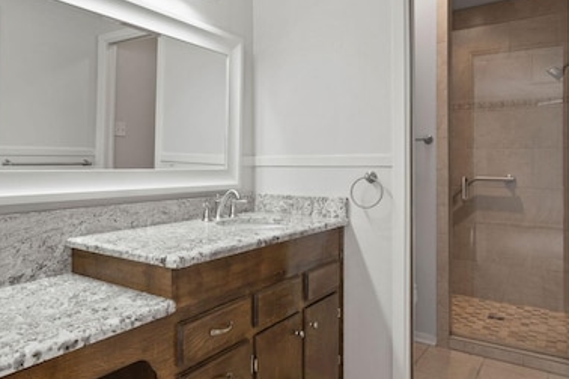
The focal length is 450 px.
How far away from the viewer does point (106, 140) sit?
1683 mm

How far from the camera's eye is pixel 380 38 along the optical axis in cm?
216

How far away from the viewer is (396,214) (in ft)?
7.15

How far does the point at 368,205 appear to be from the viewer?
2.25 metres

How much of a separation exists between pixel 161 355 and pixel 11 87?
3.21ft

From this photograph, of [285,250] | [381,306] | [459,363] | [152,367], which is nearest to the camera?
[152,367]

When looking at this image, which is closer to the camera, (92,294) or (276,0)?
(92,294)

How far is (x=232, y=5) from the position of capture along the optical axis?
92.1 inches

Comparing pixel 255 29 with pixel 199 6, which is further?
pixel 255 29

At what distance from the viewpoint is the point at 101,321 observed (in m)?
1.08

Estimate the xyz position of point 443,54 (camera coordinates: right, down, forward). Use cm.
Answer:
(97, -85, 290)

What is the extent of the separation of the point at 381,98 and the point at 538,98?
177 cm

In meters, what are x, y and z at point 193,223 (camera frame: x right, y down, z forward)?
(-0.43, 0.15, 2.05)

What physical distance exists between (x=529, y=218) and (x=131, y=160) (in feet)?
9.38

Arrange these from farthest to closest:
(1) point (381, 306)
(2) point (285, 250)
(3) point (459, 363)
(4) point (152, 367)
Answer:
(3) point (459, 363) → (1) point (381, 306) → (2) point (285, 250) → (4) point (152, 367)

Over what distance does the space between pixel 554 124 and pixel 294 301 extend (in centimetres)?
249

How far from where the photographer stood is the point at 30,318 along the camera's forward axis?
1.07m

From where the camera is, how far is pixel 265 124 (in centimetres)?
250

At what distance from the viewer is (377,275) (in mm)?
2257

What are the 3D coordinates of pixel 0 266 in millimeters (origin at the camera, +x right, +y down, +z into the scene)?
(-882, 242, 1303)

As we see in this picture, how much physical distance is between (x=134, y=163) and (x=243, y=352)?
2.82 feet

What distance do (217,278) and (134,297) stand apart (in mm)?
284

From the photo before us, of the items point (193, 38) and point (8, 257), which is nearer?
point (8, 257)
